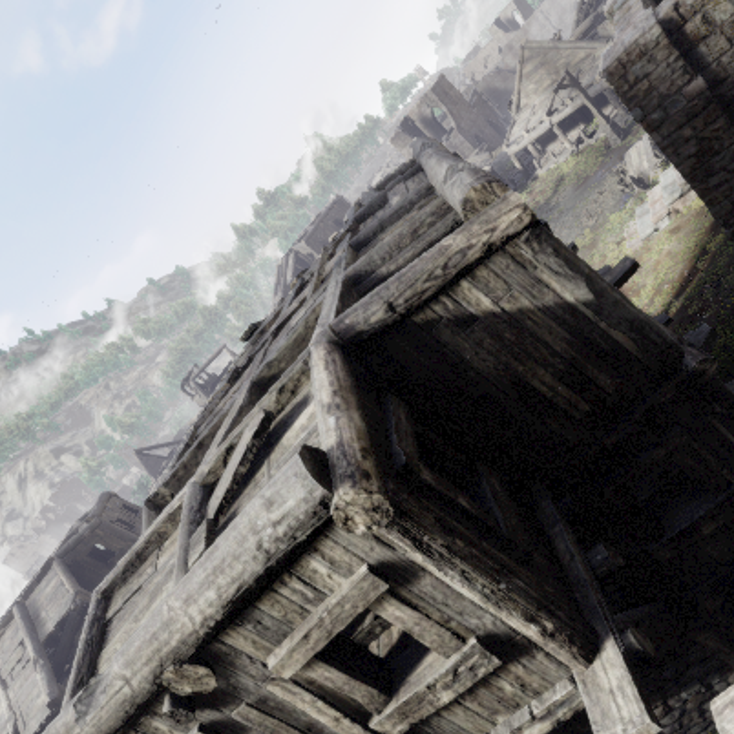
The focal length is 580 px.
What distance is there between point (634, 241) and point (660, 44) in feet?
42.5

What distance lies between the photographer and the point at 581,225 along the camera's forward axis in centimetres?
2871

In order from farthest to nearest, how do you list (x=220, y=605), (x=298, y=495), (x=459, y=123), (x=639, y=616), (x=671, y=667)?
(x=459, y=123) > (x=671, y=667) > (x=639, y=616) > (x=220, y=605) > (x=298, y=495)

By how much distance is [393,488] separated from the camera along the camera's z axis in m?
4.35

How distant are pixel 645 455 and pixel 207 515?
4956 millimetres

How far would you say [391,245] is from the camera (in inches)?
317

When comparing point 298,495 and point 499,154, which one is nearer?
point 298,495

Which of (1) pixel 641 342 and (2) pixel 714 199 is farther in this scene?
(2) pixel 714 199

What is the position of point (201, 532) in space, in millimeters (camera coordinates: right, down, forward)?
(-1602, 1650, 5797)

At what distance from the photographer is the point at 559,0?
80921mm

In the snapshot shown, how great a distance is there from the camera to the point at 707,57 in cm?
1160

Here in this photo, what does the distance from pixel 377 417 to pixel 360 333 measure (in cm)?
106

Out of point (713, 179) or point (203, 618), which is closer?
point (203, 618)

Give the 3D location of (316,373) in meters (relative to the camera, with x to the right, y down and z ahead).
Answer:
(-0.46, 0.09, 5.67)

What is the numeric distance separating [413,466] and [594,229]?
84.1ft

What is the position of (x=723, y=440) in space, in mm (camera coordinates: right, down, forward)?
(4210, 883, 6485)

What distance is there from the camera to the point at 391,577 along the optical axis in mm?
4471

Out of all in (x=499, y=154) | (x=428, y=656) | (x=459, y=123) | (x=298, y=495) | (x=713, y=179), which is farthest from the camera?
(x=459, y=123)

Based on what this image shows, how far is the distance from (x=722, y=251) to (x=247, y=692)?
62.1 feet

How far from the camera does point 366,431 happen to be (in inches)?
191

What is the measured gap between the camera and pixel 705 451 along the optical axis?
6.54 meters

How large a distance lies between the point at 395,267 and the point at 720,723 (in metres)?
6.30

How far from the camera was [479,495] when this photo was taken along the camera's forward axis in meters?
5.77
